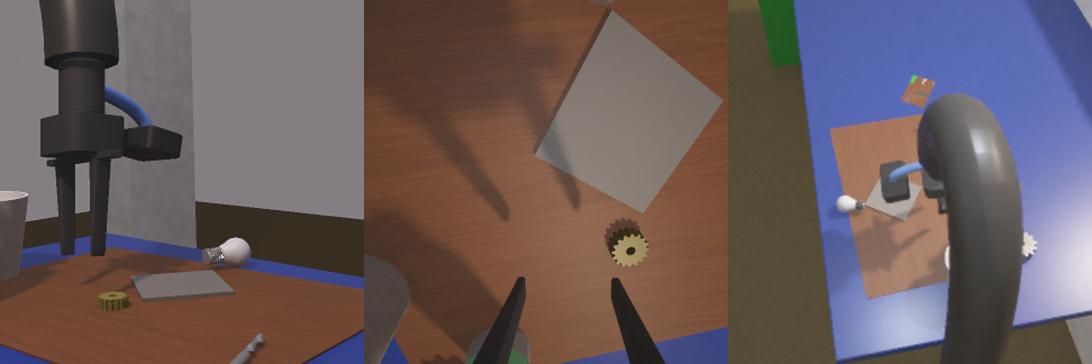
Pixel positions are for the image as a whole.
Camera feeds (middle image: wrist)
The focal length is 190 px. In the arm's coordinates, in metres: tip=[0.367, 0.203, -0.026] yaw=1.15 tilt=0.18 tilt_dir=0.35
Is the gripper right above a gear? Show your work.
Gear: at (625, 242)
Spot straight below the gripper: (561, 245)
Gap right in the picture: about 0.042 m
Gap up in the picture: about 0.006 m
Picture right, in the arm's axes = (cos(yaw), sin(yaw)) = (cos(1.15), sin(1.15)) = (0.408, 0.913)
Picture up, in the arm's axes = (-sin(yaw), cos(yaw)) = (-0.913, 0.408)
Move = gap right * picture right + gap up * picture up = 0.042 * (0.408, 0.913) + 0.006 * (-0.913, 0.408) = (0.012, 0.041) m
Target = tip + move = (0.367, 0.203) + (0.012, 0.041) = (0.379, 0.244) m
Length of the move = sqrt(0.012^2 + 0.041^2) = 0.043 m
Lined up (within 0.02 m)? 0.043 >= 0.02, so no
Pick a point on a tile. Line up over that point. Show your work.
Tile: at (627, 116)
Spot straight below the gripper: (561, 245)
Gap right in the picture: about 0.039 m
Gap up in the picture: about 0.086 m
Picture right, in the arm's axes = (cos(yaw), sin(yaw)) = (cos(1.15), sin(1.15)) = (0.408, 0.913)
Picture up, in the arm's axes = (-sin(yaw), cos(yaw)) = (-0.913, 0.408)
Move = gap right * picture right + gap up * picture up = 0.039 * (0.408, 0.913) + 0.086 * (-0.913, 0.408) = (-0.063, 0.071) m
Target = tip + move = (0.367, 0.203) + (-0.063, 0.071) = (0.304, 0.274) m
Length of the move = sqrt((-0.063)^2 + 0.071^2) = 0.095 m
Lined up before moving (within 0.02 m)? 0.095 >= 0.02, so no
